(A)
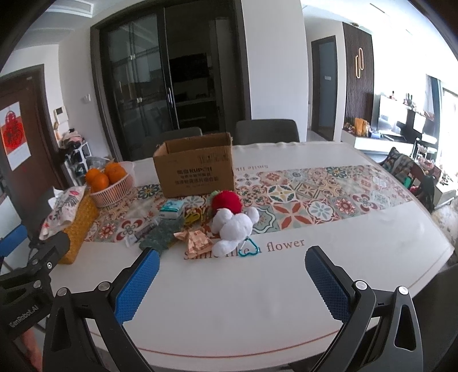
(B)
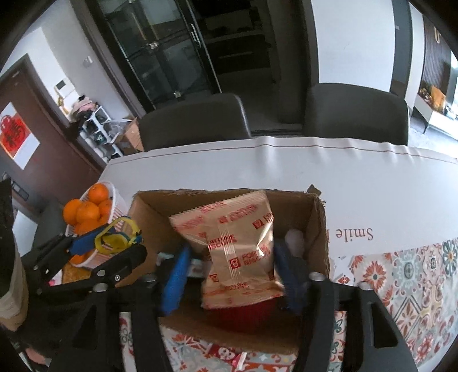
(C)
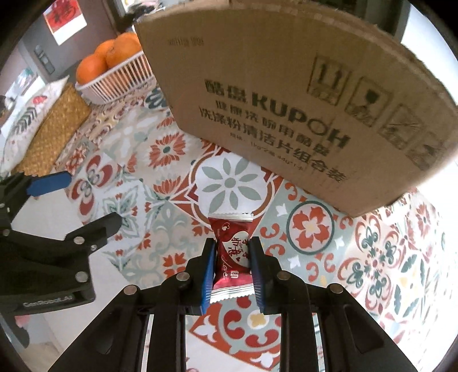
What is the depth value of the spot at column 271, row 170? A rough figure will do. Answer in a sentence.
That's 18 cm.
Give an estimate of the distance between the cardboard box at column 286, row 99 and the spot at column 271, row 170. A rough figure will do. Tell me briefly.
Best guess: 9 cm.
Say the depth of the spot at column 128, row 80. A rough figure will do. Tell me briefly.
Estimated at 24 cm.
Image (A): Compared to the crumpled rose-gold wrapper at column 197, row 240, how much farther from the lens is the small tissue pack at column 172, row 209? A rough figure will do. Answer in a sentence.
I'd say 7 cm.
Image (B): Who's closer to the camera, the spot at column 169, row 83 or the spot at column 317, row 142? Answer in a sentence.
I'd say the spot at column 317, row 142.
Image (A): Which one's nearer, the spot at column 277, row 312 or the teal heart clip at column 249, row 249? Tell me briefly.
The spot at column 277, row 312, it seems.
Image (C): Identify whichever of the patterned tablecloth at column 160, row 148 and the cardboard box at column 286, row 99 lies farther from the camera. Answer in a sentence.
The farther one is the patterned tablecloth.
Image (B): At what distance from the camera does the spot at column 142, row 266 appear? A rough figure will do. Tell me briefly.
Around 23 cm.
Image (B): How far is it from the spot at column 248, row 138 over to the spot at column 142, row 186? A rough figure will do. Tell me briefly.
Close to 33 cm.
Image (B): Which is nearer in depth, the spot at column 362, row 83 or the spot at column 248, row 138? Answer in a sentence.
That's the spot at column 248, row 138.
